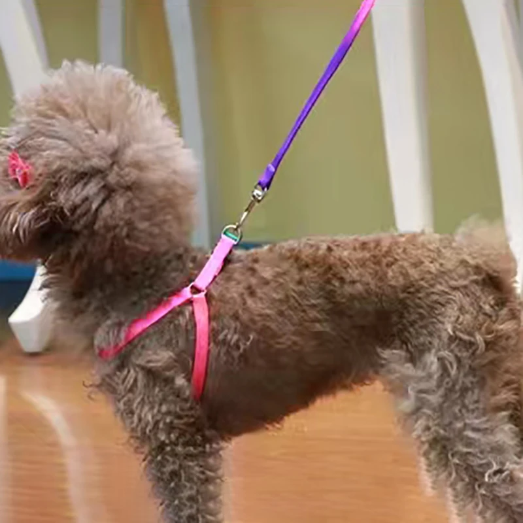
[request] Depth comparison between the white chair leg at [33, 318] and the pink harness at [199, 312]: which is farther?
a: the pink harness
b: the white chair leg
[reply] b: the white chair leg
[request] Depth comparison between the surface at [235, 136] and the leash clip at [250, 207]: which is farther?
a: the surface at [235, 136]
b: the leash clip at [250, 207]
[reply] a: the surface at [235, 136]
[request] Depth comparison between the surface at [314, 167] and the hair clip at [18, 169]: which is farther?
a: the surface at [314, 167]
b: the hair clip at [18, 169]
[reply] a: the surface at [314, 167]
[request] Depth comparison between the surface at [227, 46] and the surface at [72, 89]: which is farther?
a: the surface at [72, 89]
b: the surface at [227, 46]
[reply] b: the surface at [227, 46]
[request] Distance between the pink harness at [199, 312] and the leash clip at [250, 207] please
a: 0.46 metres
b: 0.24 metres
c: 0.13 metres
d: 0.88 metres
[reply] c: 0.13 metres
[request] I'd like to know the distance between the white chair leg at [33, 318] and the hair clip at [18, 169].
a: 1.44 metres
b: 0.83 metres
c: 0.48 metres
d: 2.49 metres
[reply] b: 0.83 metres
